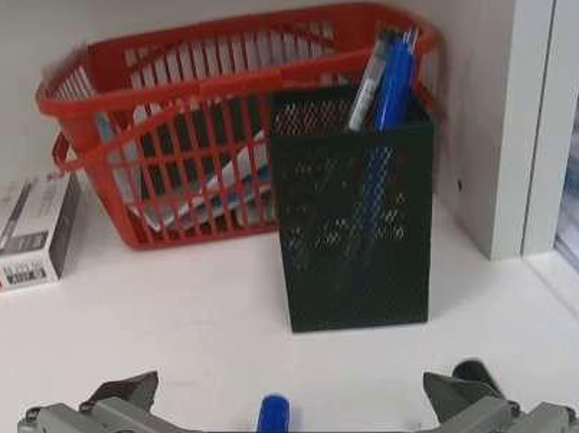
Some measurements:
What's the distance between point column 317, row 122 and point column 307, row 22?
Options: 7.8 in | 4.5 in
7.8 in
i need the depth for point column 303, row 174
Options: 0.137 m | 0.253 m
0.253 m
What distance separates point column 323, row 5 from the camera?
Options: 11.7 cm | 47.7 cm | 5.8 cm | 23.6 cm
47.7 cm
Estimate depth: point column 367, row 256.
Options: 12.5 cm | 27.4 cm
27.4 cm
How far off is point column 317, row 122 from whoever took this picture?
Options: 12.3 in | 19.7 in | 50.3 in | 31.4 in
12.3 in
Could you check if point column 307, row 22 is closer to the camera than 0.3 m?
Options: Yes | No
No
